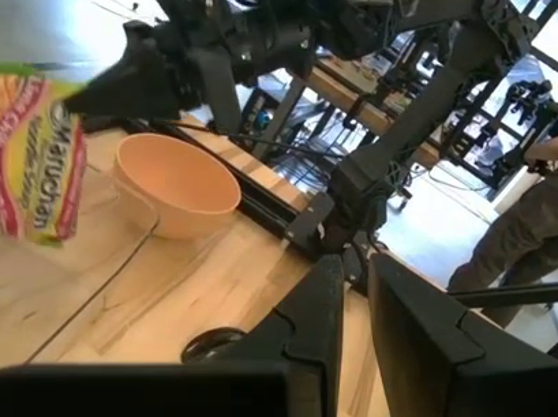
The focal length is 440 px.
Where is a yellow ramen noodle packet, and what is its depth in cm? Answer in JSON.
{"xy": [12, 166], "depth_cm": 33.4}
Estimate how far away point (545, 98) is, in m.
2.248
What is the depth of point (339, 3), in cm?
38.4
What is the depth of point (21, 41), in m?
2.541
